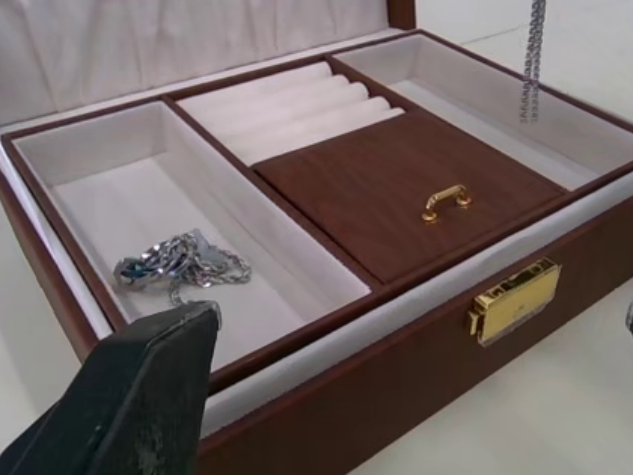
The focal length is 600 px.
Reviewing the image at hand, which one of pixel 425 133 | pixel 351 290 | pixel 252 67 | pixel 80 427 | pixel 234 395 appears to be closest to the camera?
pixel 80 427

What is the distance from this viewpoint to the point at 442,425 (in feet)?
0.642

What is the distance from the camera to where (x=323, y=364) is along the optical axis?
0.493 ft

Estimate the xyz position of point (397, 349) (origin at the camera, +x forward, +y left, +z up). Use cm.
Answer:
(16.1, -2.2, -3.1)

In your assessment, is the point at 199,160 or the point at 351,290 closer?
the point at 351,290

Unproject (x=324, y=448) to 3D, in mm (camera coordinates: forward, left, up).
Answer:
(165, -2, -59)

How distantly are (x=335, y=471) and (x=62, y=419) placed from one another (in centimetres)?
12.6

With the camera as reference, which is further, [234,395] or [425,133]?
[425,133]

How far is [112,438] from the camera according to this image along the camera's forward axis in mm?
63

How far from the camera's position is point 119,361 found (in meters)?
0.075

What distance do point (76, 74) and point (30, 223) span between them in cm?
8.6

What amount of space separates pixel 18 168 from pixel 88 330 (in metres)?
0.086

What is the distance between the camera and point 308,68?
0.948 feet

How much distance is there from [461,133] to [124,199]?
13.8 cm

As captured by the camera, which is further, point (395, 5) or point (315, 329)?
point (395, 5)

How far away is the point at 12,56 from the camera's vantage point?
0.821 ft

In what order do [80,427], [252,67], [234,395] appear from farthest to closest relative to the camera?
1. [252,67]
2. [234,395]
3. [80,427]

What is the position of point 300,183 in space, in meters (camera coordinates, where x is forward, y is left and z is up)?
(0.208, 0.005, 0.018)

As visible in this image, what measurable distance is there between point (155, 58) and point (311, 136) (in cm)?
9.2

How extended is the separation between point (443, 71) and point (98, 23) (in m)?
0.169

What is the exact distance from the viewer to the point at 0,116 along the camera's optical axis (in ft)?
0.837

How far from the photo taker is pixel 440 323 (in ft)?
0.552

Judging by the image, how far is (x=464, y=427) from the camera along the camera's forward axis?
19.5 cm
